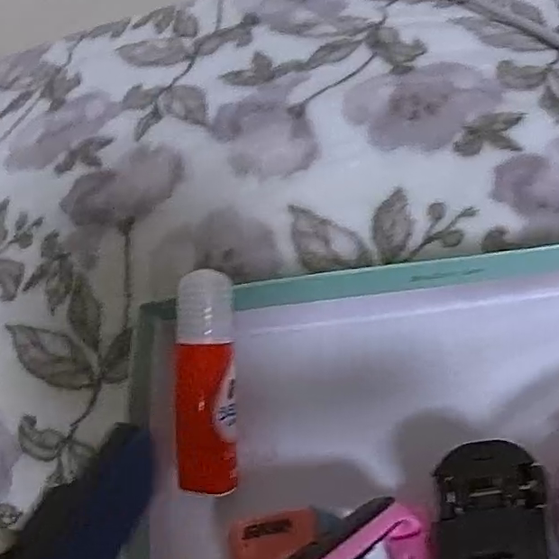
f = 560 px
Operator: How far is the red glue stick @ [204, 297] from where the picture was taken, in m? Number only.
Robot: 0.175
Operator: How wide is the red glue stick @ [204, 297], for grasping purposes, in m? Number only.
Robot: 0.020
